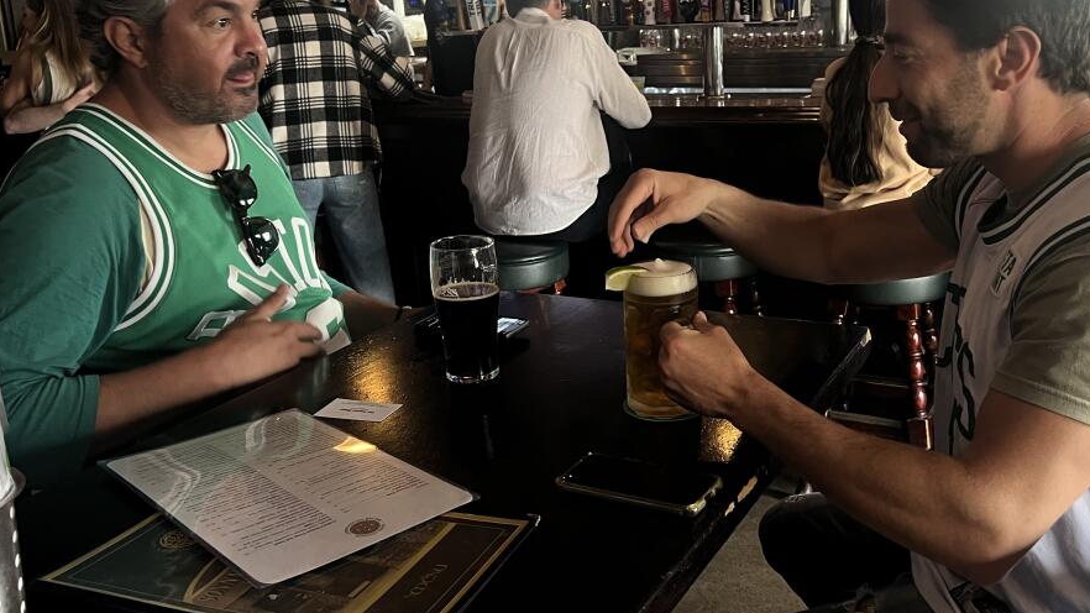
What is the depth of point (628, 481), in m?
1.236
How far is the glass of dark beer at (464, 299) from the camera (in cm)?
159.3
